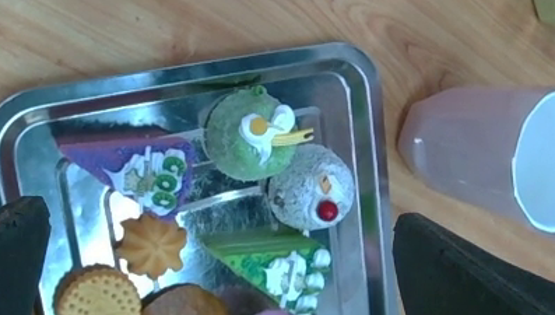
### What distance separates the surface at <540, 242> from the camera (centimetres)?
Maybe 53 cm.

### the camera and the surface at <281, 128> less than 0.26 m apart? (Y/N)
N

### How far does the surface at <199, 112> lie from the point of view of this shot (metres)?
0.37 m.

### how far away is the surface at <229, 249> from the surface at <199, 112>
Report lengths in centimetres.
It comes to 9 cm.

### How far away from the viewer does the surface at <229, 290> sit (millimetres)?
Looks like 393 mm.

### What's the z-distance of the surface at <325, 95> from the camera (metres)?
It's about 0.41 m away.

